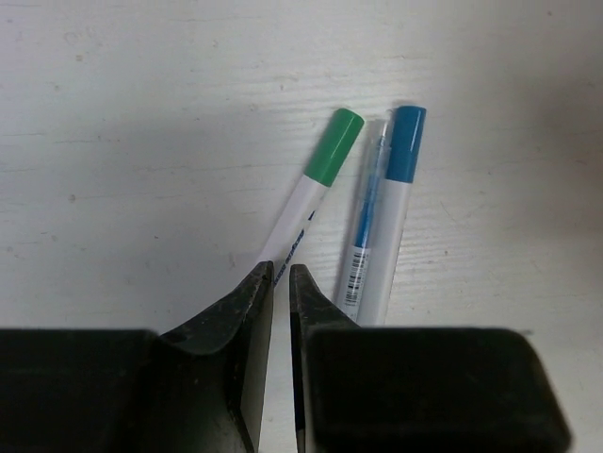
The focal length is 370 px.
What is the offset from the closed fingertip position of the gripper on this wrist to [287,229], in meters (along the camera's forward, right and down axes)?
(0.012, 0.003, -0.017)

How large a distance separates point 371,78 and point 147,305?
13.7cm

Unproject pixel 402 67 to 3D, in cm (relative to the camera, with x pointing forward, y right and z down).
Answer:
(15.2, 4.5, -6.7)

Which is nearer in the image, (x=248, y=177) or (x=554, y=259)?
(x=248, y=177)

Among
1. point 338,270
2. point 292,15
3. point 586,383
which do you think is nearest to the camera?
point 292,15

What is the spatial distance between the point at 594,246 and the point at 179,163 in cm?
20.2

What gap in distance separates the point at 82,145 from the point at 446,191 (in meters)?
0.155

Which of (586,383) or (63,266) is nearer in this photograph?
(63,266)

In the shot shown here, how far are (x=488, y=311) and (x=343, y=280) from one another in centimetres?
8.1

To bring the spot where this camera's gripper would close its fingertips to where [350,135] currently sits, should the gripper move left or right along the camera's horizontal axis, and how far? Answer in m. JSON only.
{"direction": "right", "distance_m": 0.028}

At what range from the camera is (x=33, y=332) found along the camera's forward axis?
1.37 inches

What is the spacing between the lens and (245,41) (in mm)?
144

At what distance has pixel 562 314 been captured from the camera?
0.190 m

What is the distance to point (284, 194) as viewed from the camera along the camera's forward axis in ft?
0.521

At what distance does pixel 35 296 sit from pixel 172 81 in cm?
10.9

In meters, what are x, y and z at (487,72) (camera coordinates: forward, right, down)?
(0.156, 0.082, -0.067)

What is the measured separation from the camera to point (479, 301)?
0.182m

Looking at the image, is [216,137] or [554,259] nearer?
[216,137]

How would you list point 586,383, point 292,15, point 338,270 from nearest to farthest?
point 292,15 < point 338,270 < point 586,383

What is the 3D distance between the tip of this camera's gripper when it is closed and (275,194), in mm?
33

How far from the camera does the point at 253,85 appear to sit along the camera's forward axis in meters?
0.148

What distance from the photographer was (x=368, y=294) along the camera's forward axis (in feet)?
0.541

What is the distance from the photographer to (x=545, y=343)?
0.632 ft

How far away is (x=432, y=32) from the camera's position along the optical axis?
150mm

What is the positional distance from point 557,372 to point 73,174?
0.843 feet

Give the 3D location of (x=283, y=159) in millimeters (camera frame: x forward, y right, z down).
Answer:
(155, -5, -30)

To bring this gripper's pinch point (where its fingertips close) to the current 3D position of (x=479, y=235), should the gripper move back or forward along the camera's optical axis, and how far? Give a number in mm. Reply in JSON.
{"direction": "forward", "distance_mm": 24}
